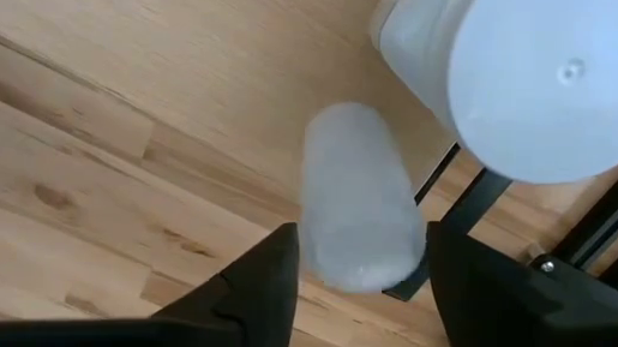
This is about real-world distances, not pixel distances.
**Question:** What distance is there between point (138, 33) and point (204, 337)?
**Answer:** 0.273 m.

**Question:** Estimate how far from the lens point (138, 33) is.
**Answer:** 0.272 m.

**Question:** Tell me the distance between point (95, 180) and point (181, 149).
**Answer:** 0.093 m.

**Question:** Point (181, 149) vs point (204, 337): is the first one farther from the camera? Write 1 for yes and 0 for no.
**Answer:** 1

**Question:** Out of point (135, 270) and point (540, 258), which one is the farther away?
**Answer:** Point (135, 270).

